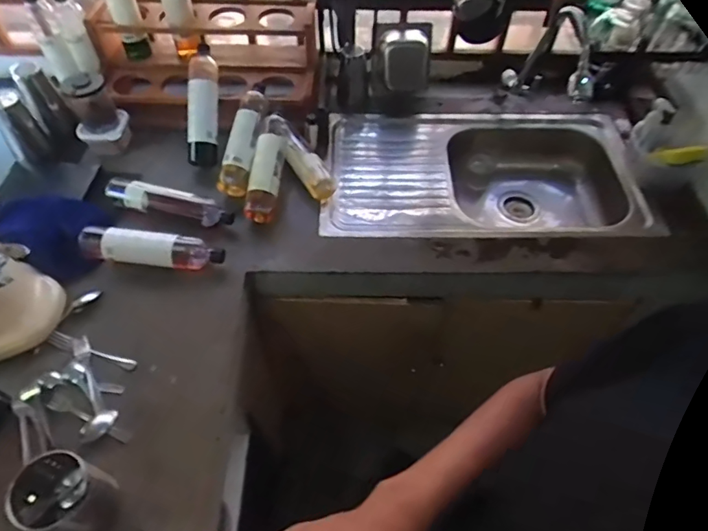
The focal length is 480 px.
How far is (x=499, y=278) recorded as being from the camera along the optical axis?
0.99 m

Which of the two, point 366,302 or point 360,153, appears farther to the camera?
point 360,153

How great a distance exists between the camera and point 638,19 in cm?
109.2

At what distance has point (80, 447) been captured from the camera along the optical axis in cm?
75.2

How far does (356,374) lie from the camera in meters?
1.38

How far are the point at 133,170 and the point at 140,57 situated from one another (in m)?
0.31

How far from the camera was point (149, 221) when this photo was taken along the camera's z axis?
3.424 feet

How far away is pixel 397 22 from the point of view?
4.171 ft

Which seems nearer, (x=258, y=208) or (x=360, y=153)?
(x=258, y=208)

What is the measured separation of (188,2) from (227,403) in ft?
3.06

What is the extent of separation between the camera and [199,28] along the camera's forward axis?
3.856 feet

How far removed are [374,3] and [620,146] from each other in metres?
0.80

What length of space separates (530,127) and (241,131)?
771 millimetres

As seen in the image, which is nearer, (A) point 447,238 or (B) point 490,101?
(A) point 447,238

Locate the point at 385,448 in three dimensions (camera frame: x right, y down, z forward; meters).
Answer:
(0.107, 0.628, 1.634)

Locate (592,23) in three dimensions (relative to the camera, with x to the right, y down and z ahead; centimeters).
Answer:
(51.5, -52.2, 102.7)

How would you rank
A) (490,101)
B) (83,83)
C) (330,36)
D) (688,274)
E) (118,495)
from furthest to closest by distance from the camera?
(490,101)
(330,36)
(83,83)
(688,274)
(118,495)

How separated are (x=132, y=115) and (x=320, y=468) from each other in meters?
1.25

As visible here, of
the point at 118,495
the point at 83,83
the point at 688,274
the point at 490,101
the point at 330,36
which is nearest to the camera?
the point at 118,495

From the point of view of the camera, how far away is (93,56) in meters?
1.18

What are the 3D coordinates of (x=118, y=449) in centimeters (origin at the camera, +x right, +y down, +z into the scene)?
(-37.2, 29.0, 75.0)

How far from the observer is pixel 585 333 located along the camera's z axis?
1137 millimetres

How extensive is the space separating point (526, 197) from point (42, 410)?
1233 millimetres
